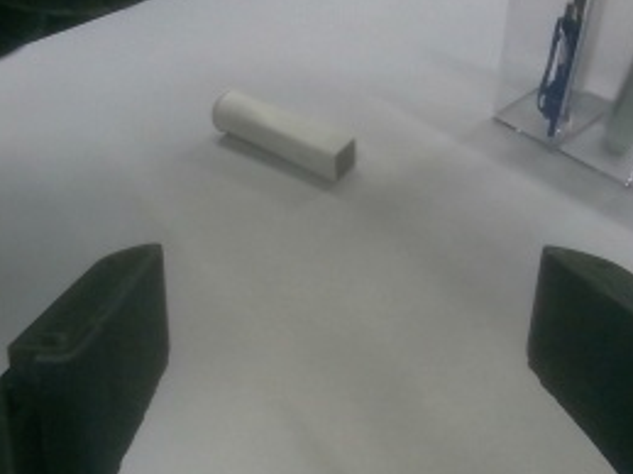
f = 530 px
**Question:** Pick the nearer of the white cylinder near (284, 135) and pixel (431, 42).
A) the white cylinder near (284, 135)
B) pixel (431, 42)
**Answer:** A

**Question:** Nearer to camera: pixel (414, 313), or pixel (314, 116)?
A) pixel (414, 313)
B) pixel (314, 116)
**Answer:** A

**Question:** Compare the depth of pixel (125, 267) and pixel (504, 155). Which is farther?
A) pixel (504, 155)
B) pixel (125, 267)
**Answer:** A

**Question:** Give the depth of pixel (431, 443) relative to the camera.
A) 18.4 cm
B) 39.1 cm
C) 26.9 cm
D) 57.0 cm
**Answer:** A

**Question:** How far into the scene is pixel (551, 133), counting from the camera?
A) 52.9 cm
B) 27.9 cm
C) 100.2 cm
**Answer:** B

